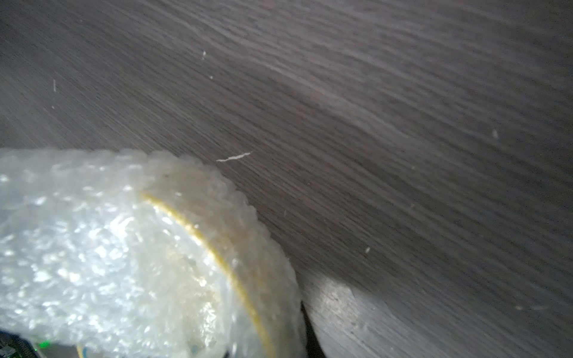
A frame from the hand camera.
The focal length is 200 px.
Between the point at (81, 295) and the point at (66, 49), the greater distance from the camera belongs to the point at (66, 49).
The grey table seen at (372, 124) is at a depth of 84 millimeters.
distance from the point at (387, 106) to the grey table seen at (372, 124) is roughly 8 millimeters
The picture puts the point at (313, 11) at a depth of 85 millimeters.
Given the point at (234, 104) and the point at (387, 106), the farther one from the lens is the point at (234, 104).
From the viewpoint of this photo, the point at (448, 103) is 74 millimeters away.
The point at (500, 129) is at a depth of 70 millimeters.
